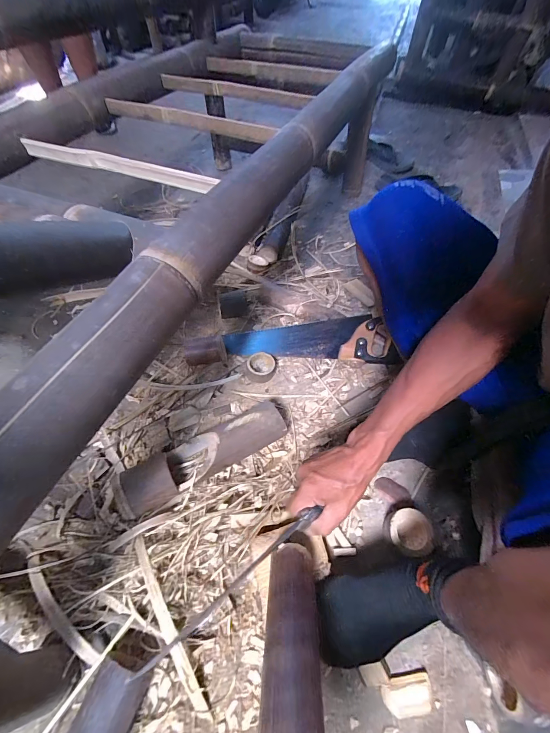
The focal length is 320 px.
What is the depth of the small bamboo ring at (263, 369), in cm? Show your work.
Endpoints: (244, 367), (277, 367)
Actual size: about 7.3 cm
Size in the image = 277 - 244 = 33 px
Depth = focal length * actual size / size in the image = 320 * 7.3 / 33 = 70.8 cm
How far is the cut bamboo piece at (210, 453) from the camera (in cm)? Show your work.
Endpoints: (116, 504), (285, 413)
Actual size: about 35.3 cm
Size in the image = sqrt((285 - 116)^2 + (504 - 413)^2) = 192 px
Depth = focal length * actual size / size in the image = 320 * 35.3 / 192 = 58.8 cm
